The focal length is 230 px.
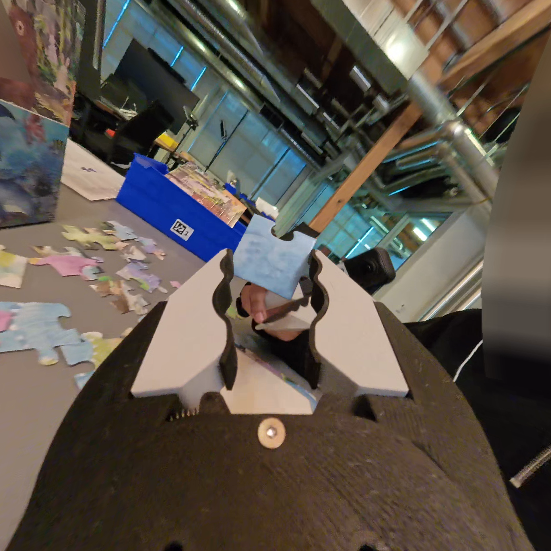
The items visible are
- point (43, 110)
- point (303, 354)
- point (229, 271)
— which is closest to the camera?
point (229, 271)

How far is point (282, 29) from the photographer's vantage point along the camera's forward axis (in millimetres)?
3567

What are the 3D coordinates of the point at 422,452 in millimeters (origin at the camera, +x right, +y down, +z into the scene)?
(30, 37, 48)

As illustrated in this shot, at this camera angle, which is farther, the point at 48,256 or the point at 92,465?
the point at 48,256

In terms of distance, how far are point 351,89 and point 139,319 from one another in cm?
455.8

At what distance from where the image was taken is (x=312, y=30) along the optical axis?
124.46 inches

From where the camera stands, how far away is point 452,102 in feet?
8.67

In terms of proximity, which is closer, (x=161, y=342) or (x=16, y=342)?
(x=161, y=342)

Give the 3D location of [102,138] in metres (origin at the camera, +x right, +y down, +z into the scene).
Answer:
(-1.407, -1.111, 1.878)

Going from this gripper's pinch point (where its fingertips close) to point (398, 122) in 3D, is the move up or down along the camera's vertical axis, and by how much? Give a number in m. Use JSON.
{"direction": "up", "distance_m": 1.760}

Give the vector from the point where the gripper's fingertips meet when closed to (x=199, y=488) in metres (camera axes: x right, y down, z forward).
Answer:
(-0.014, 0.054, -0.110)

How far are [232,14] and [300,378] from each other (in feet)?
17.38

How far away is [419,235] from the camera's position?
4.07 m

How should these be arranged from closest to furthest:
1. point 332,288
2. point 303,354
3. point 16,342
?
point 332,288 → point 16,342 → point 303,354

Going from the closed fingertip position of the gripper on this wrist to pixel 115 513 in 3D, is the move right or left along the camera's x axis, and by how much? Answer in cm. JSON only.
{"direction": "left", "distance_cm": 2.7}

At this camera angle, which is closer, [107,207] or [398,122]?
[107,207]

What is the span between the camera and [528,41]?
1.79m

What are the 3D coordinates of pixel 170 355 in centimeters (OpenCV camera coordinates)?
(-3.2, 2.5, 7.1)

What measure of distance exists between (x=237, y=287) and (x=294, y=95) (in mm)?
4927

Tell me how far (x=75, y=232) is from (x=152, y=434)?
0.35 m

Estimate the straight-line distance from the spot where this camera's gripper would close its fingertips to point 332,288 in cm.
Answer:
6.1

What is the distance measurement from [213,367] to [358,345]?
0.05 m

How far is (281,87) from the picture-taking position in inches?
179.52

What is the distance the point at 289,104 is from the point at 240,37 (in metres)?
1.30

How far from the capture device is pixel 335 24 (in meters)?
2.18

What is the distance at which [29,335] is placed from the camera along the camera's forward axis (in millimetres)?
165

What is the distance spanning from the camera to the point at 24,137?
0.21m
